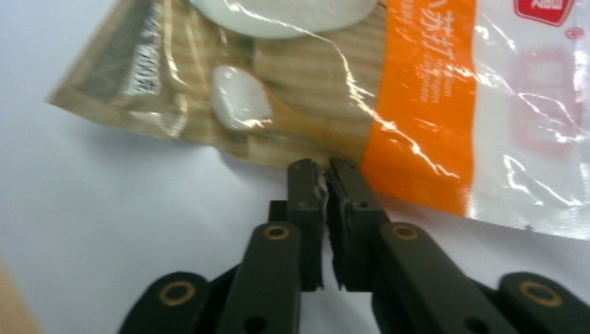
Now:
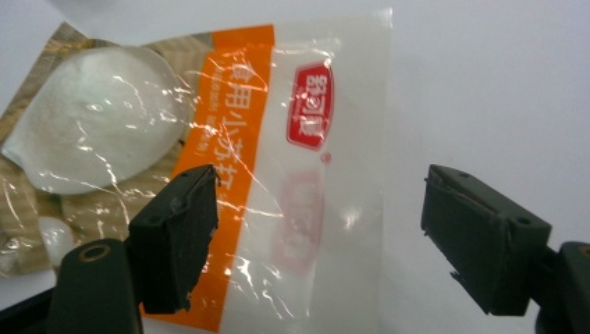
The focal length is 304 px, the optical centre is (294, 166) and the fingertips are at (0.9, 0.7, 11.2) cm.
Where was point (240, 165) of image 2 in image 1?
[454, 39]
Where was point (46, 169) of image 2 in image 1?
[236, 3]
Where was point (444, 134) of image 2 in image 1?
out of view
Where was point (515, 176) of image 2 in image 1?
out of view
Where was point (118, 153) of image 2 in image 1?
[319, 1]
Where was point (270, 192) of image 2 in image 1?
[498, 70]
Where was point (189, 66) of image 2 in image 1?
out of view
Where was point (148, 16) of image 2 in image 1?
out of view
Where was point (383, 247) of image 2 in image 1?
out of view
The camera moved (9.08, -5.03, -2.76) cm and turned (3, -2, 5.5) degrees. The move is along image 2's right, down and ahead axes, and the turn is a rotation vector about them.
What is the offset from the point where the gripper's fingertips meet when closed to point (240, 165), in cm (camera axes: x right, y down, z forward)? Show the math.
Match in image 1: (454, 39)
Lens distortion: small
With the camera's turn undone = (454, 39) rotated by (-3, 2, -5.5) degrees = (452, 40)
Parallax in x = 452 - 240 = 212 px
Pixels from centre = 452 - 294 = 158 px
Depth = (focal length * move right - pixels from centre * move ahead) / parallax = (304 * 9.08 - 158 * (-2.76)) / 212 = (2760.32 - (-436.08)) / 212 = 3196.4 / 212 = 15.1 cm
Right of the camera = (x - centre x) * depth / focal length = (240 - 294) * 15.1 / 304 = -2.7 cm
Down from the camera = (y - centre y) * depth / focal length = (165 - 166) * 15.1 / 304 = 0.0 cm
From the fingertips = (right, down, depth) - fingertips = (-2.7, 0.0, 15.1) - (0.9, 0.7, 11.2) = (-3.6, -0.7, 3.9) cm
Between the fingers? no
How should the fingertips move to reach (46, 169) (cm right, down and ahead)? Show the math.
Match in image 1: (236, 3)
Lens distortion: small
With the camera's turn undone = (236, 3) rotated by (-3, 2, -5.5) degrees = (234, 29)
Parallax in x = 234 - 46 = 188 px
Pixels from centre = 234 - 294 = -60 px
Depth = (focal length * move right - pixels from centre * move ahead) / parallax = (304 * 9.08 - (-60) * (-2.76)) / 188 = (2760.32 - 165.6) / 188 = 2594.72 / 188 = 13.8 cm
Right of the camera = (x - centre x) * depth / focal length = (46 - 294) * 13.8 / 304 = -11.3 cm
Down from the camera = (y - centre y) * depth / focal length = (169 - 166) * 13.8 / 304 = 0.1 cm
From the fingertips = (right, down, depth) - fingertips = (-11.3, 0.1, 13.8) - (0.9, 0.7, 11.2) = (-12.2, -0.6, 2.6) cm
Between the fingers? no
